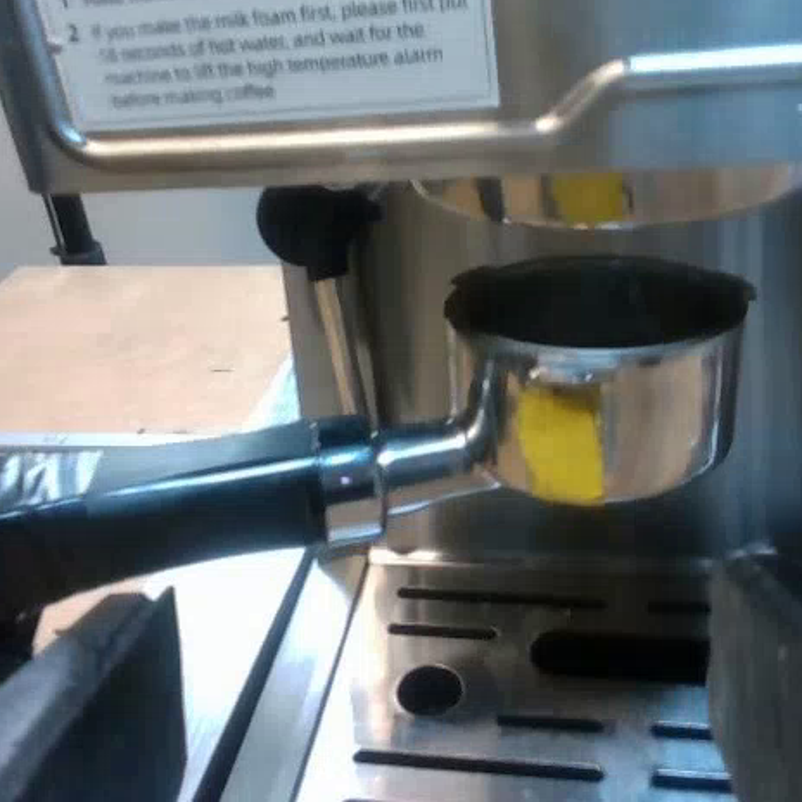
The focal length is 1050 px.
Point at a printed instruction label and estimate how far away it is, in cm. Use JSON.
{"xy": [156, 49], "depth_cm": 16.3}
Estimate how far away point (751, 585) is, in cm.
10.4
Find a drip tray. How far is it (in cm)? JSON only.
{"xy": [505, 685], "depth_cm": 30.1}
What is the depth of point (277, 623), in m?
0.343
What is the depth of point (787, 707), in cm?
9.5
